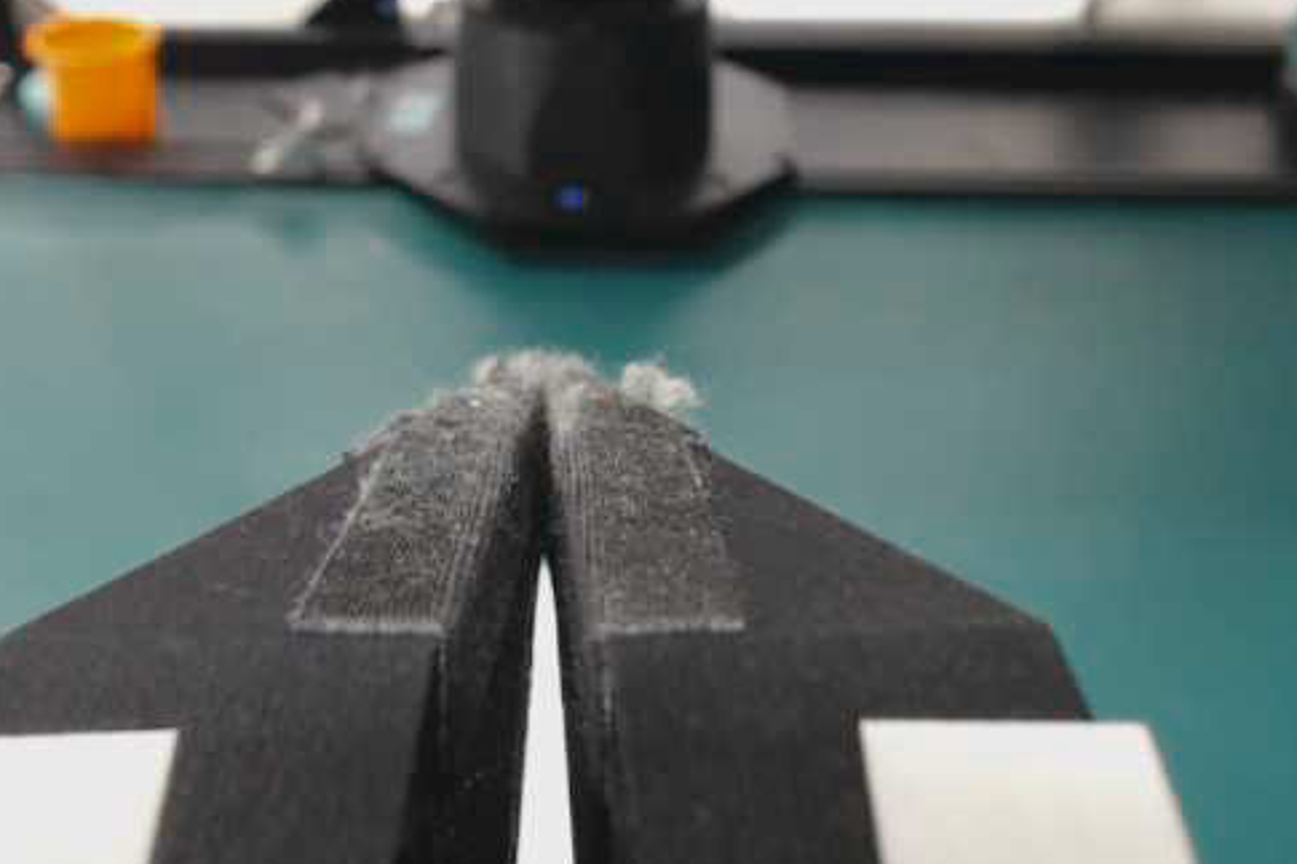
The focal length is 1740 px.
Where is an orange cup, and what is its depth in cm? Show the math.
Position in the image: (97, 62)
Opposite edges: (49, 80), (159, 80)
Size in the image = 159 − 49 = 110 px
True size ≈ 5.3 cm
Depth = focal length × true size ÷ size in the image = 1740 × 5.3 ÷ 110 = 83.8 cm
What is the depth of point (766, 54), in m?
0.964
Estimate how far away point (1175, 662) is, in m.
0.556
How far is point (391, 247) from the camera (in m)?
0.781
